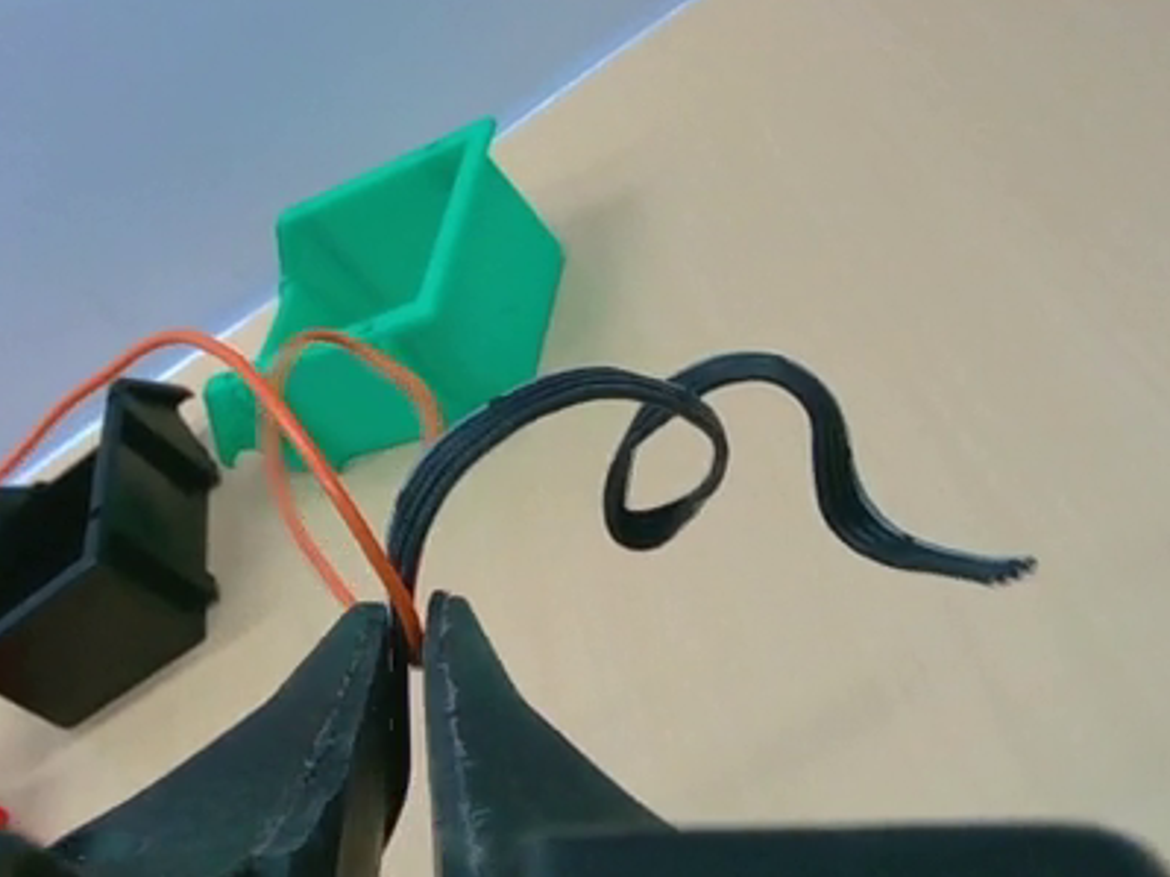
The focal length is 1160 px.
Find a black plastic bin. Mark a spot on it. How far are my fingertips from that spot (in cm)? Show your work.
Where the fingertips would meet: pixel (408, 630), depth ~ 14.9 cm
Black plastic bin: pixel (80, 588), depth ~ 52.1 cm
Forward = object depth - fingertip depth = 52.1 - 14.9 = 37.2 cm
Right of the fingertips ~ -16.1 cm
Down from the fingertips ~ 2.9 cm
Distance = sqrt(forward**2 + right**2 + down**2) = sqrt(37.2**2 + (-16.1)**2 + 2.9**2) = 40.6 cm
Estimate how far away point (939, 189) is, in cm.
43.3
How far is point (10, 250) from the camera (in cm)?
70.6
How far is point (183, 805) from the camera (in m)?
0.084
